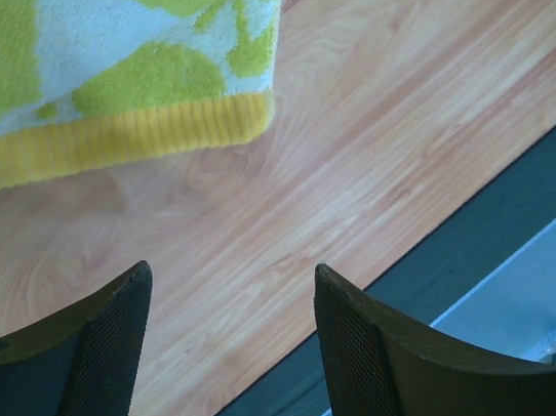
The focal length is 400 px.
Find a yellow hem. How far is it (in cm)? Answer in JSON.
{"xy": [53, 151], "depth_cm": 13.5}
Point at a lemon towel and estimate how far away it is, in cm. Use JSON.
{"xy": [78, 108], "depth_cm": 13.3}
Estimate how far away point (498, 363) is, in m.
0.069
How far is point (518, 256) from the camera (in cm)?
36.7
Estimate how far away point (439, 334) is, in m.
0.089
